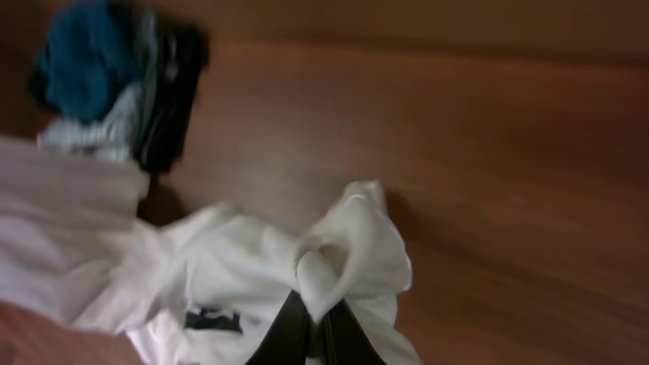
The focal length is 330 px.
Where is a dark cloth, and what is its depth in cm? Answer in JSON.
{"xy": [86, 67], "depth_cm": 48.5}
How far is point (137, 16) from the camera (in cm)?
49.4
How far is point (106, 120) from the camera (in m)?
0.471
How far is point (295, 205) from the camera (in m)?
0.406
